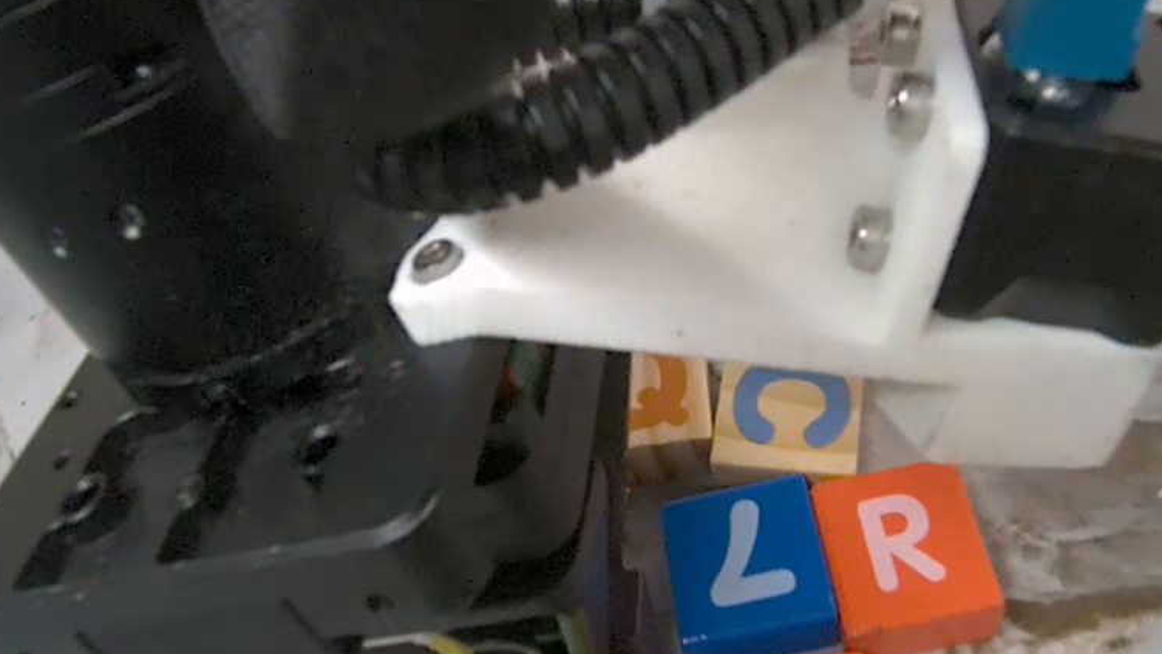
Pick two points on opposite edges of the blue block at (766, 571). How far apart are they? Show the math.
True span ≈ 2.9 cm
Opposite edges: (673, 587), (827, 561)
Span in the image = √((827 - 673)² + (587 - 561)²) = 156 px
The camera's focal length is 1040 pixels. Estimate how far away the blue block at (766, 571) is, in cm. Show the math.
Depth = focal length · true span / span in the image = 1040 · 2.9 / 156 = 19.3 cm
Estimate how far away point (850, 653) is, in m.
0.192
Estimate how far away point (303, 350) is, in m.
0.117
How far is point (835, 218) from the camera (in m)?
0.119
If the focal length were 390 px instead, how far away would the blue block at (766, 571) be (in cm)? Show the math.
Depth = focal length · true span / span in the image = 390 · 2.9 / 156 = 7.2 cm
